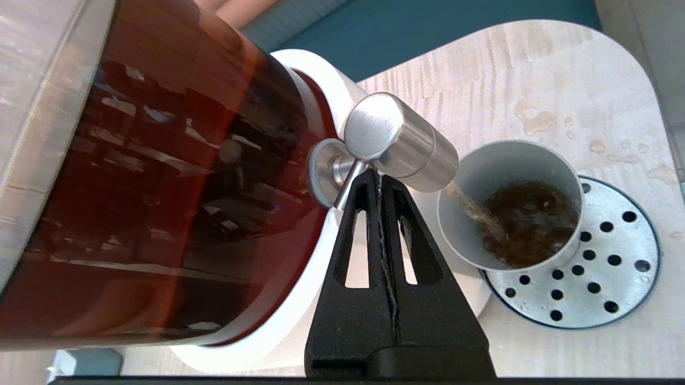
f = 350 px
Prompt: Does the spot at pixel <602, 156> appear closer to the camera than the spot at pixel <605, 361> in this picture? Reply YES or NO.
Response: NO

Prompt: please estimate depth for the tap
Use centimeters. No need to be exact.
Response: 12cm

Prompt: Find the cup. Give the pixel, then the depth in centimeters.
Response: <508, 161>, 23cm

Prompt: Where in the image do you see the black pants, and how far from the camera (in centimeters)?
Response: not found

